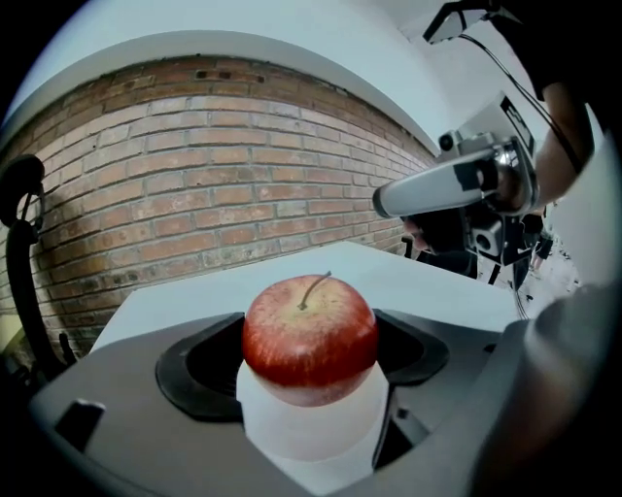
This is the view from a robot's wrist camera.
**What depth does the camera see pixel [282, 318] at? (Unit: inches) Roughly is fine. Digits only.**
3

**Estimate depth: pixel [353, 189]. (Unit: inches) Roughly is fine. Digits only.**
24

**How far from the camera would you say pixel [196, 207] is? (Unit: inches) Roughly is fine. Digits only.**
13

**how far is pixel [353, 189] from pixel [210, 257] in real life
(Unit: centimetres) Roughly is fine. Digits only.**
60

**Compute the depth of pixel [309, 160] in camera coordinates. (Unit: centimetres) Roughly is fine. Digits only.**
47

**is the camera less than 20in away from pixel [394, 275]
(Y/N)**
Y

